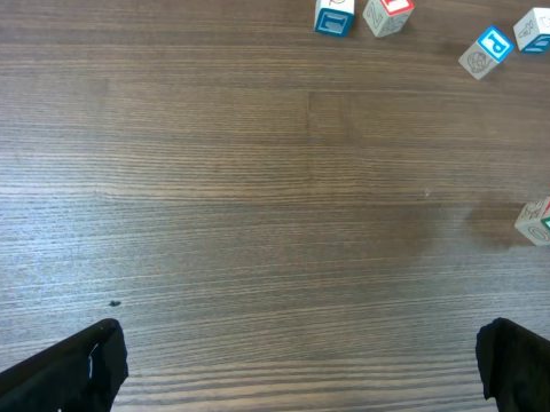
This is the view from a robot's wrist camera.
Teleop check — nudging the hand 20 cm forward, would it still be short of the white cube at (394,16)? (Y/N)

Y

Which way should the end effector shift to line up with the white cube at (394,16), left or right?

right

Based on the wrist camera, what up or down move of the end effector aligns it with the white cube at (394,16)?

8.0 cm up

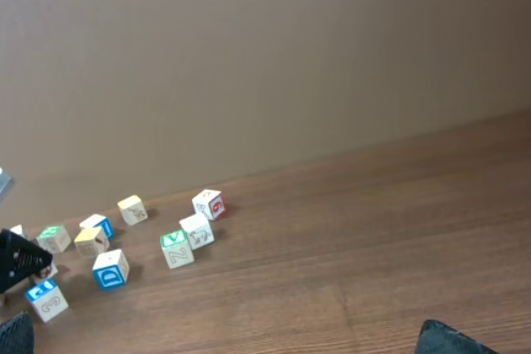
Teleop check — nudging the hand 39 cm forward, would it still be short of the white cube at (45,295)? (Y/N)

N

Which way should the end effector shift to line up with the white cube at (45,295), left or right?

left

